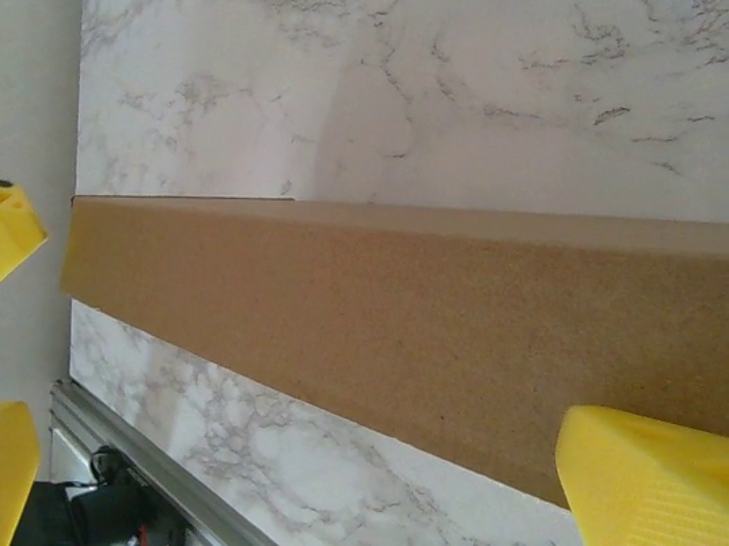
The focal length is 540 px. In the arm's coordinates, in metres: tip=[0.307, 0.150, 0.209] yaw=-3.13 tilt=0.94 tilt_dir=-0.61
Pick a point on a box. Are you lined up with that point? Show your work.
Box: at (404, 316)
Going straight down, the gripper lands at: (422, 395)
Error right in the image ≈ -0.006 m
Error up in the image ≈ 0.017 m
Image right, in the arm's axes = (cos(yaw), sin(yaw)) = (cos(-3.13), sin(-3.13)) = (-1.000, -0.012)
Image up, in the arm's axes = (-sin(yaw), cos(yaw)) = (0.012, -1.000)
Move = error right · image right + error up · image up = -0.006 · (-1.000, -0.012) + 0.017 · (0.012, -1.000) = (0.006, -0.017) m
Target = tip + move = (0.307, 0.150) + (0.006, -0.017) = (0.313, 0.133) m
Length of the move = √(0.006² + (-0.017)²) = 0.018 m
Lined up (within 0.02 m)? 0.018 < 0.02, so yes
